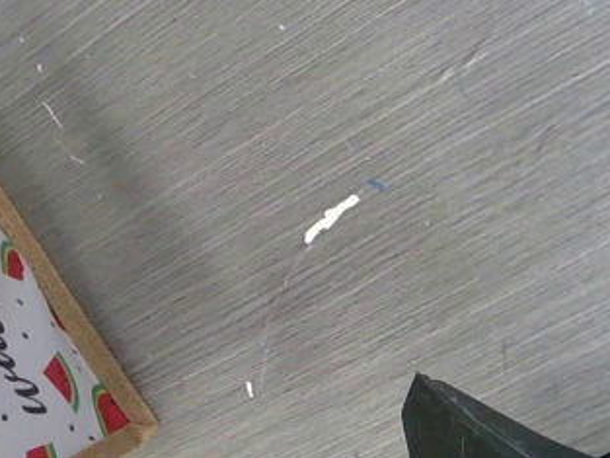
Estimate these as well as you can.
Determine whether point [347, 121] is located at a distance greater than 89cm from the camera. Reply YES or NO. NO
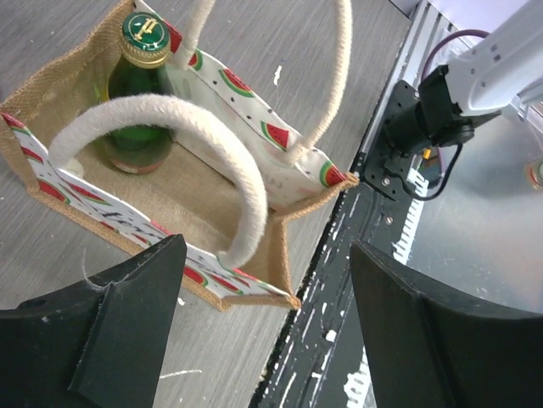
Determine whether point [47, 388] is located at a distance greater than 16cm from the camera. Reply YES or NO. NO
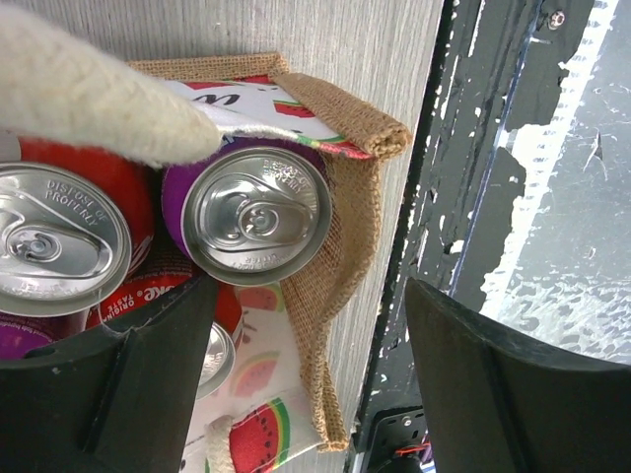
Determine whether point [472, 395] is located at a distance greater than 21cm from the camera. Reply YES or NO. NO
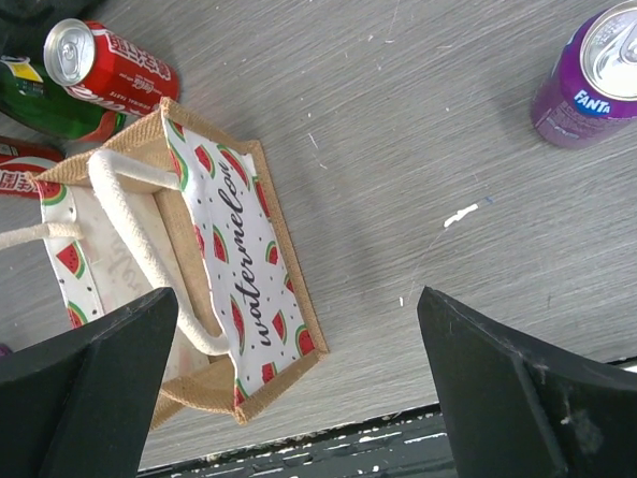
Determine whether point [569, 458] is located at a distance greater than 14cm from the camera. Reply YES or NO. NO
